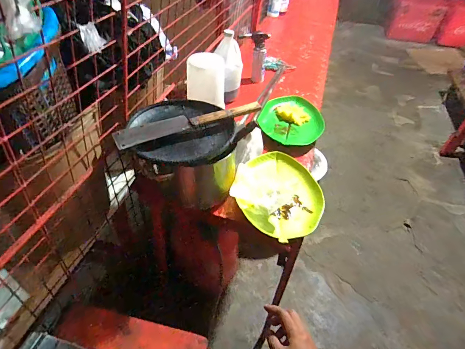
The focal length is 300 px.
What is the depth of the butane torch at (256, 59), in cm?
142.6
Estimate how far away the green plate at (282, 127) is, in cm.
121.6
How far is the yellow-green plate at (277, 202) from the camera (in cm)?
91.5
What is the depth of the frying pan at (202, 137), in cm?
82.4
